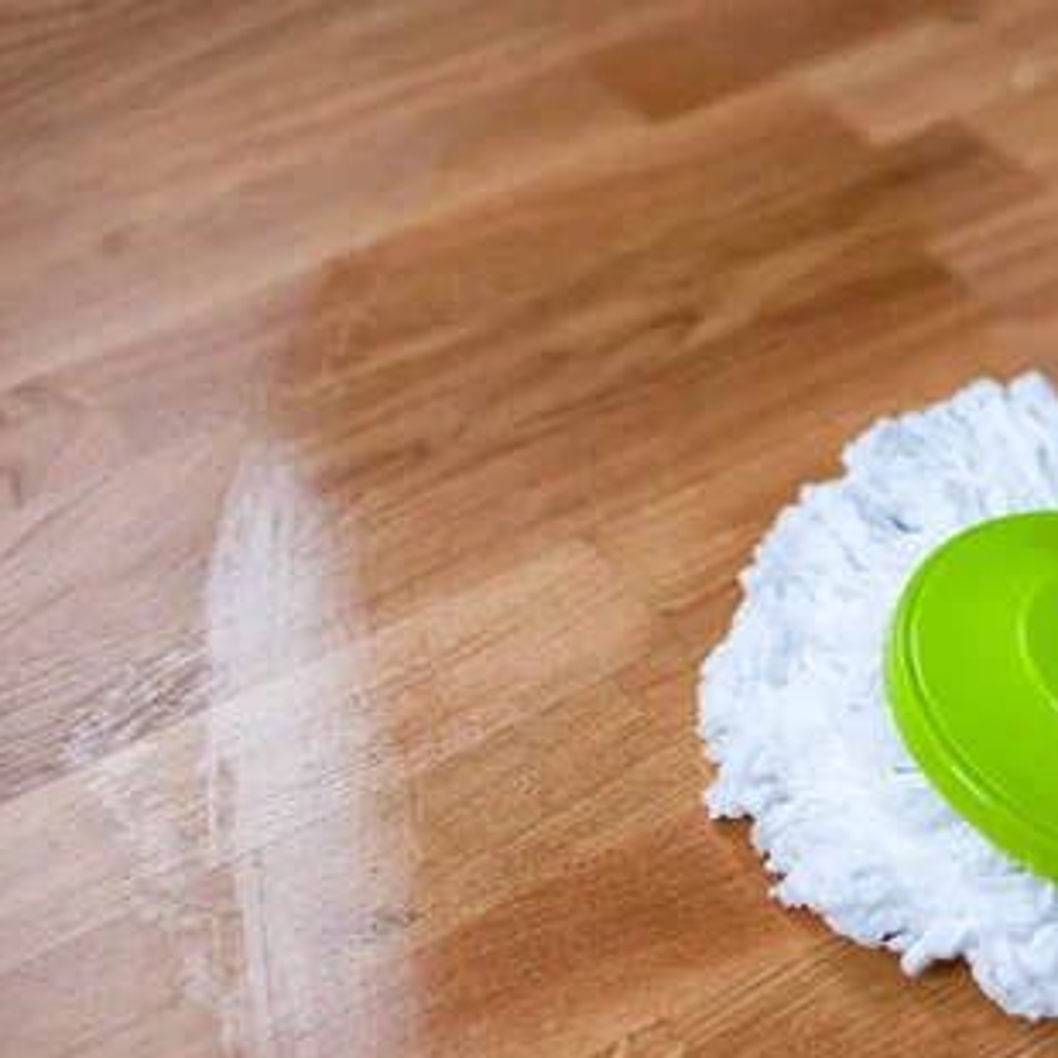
1. Give me the range from the camera to the white mop cloth. Use inches.
42.2 in.
